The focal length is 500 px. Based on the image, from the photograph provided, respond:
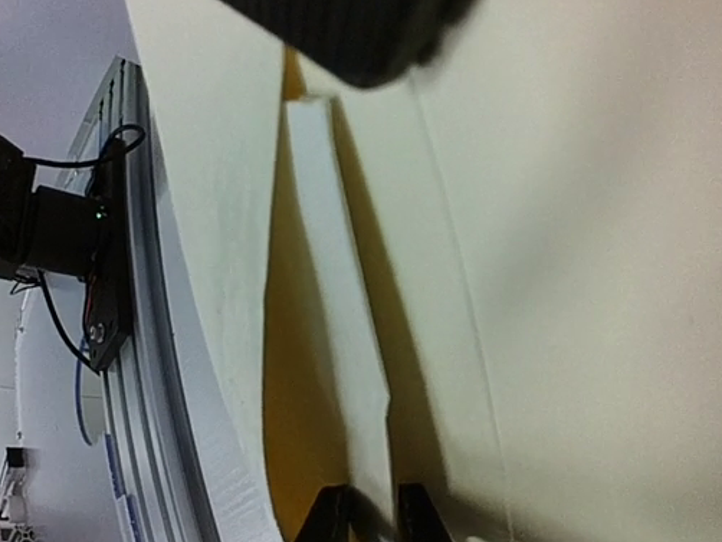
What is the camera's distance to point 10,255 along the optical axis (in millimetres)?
282

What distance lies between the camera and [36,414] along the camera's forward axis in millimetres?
527

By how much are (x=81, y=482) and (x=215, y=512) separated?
23.2cm

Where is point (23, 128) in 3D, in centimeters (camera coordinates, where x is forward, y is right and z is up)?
(44.4, -37.4, 15.3)

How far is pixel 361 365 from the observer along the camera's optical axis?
0.306ft

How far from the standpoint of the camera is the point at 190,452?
0.802 feet

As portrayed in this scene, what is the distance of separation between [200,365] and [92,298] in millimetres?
149

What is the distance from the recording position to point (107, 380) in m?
0.32

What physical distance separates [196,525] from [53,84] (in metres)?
0.44

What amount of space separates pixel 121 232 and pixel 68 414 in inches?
8.30

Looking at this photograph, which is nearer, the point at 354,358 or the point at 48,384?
the point at 354,358

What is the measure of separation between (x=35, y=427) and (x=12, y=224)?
15.24 inches

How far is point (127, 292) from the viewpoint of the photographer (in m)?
0.31

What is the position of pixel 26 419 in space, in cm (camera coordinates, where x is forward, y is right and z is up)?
(57.6, -47.8, -21.4)

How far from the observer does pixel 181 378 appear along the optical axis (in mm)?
262

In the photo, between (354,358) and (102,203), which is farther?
(102,203)

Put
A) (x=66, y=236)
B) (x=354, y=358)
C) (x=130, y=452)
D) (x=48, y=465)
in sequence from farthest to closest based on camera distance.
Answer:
(x=48, y=465) → (x=66, y=236) → (x=130, y=452) → (x=354, y=358)

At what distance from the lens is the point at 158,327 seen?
0.29m

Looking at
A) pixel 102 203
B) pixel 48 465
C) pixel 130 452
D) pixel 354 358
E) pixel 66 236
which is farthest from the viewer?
pixel 48 465

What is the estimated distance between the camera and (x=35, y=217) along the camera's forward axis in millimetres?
301

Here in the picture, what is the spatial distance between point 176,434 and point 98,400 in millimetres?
120

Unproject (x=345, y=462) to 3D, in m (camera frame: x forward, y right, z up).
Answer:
(0.098, -0.003, -0.040)
